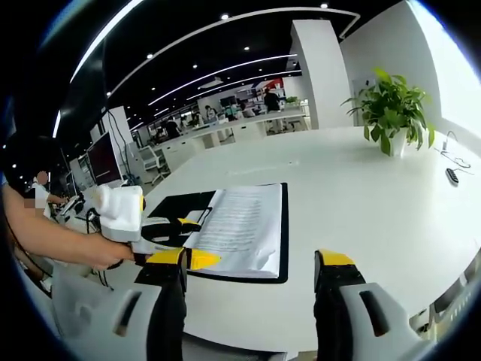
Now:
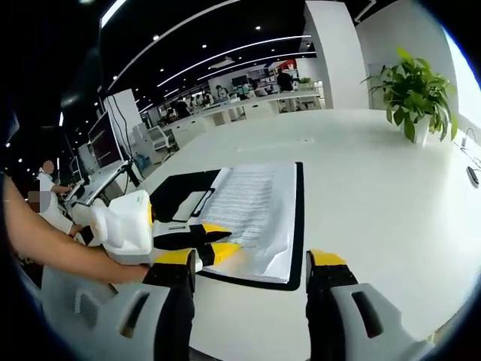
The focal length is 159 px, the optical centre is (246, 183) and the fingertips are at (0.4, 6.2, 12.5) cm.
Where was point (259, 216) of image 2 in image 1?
[251, 227]
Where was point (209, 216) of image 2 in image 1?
[208, 229]
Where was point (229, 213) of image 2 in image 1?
[225, 226]
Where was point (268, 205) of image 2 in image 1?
[258, 219]
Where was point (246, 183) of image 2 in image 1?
[239, 202]
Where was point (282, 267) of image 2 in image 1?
[273, 265]
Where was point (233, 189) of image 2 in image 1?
[227, 207]
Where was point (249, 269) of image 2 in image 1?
[243, 268]
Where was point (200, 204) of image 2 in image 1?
[200, 221]
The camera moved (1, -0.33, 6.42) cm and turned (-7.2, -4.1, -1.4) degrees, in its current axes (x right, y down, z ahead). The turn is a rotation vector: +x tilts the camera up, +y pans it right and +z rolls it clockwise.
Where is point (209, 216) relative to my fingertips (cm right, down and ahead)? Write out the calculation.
In image 1: (208, 229)
Lens distortion: too large to triangulate
Depth: about 30.3 cm
Right of the camera: about -7.4 cm
Down from the camera: about 6.4 cm
Offset = (right, down, depth) - fingertips = (-7.4, 6.4, 30.3) - (0.4, 6.2, 12.5) = (-7.8, 0.2, 17.8) cm
Would the fingertips close on that exact spot? no
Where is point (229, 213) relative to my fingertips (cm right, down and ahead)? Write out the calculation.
In image 1: (225, 226)
Lens distortion: small
Without the rotation = (225, 226) rotated by (7.2, 4.1, 1.4) degrees = (236, 205)
Shift in y = 205 - 213 = -8 px, too small to triangulate
Depth: about 29.7 cm
Right of the camera = (x - centre x) * depth / focal length = (229 - 246) * 29.7 / 159 = -3.2 cm
Down from the camera = (y - centre y) * depth / focal length = (213 - 183) * 29.7 / 159 = 5.6 cm
Offset = (right, down, depth) - fingertips = (-3.2, 5.6, 29.7) - (0.4, 6.2, 12.5) = (-3.6, -0.6, 17.2) cm
Would the fingertips close on that exact spot? no
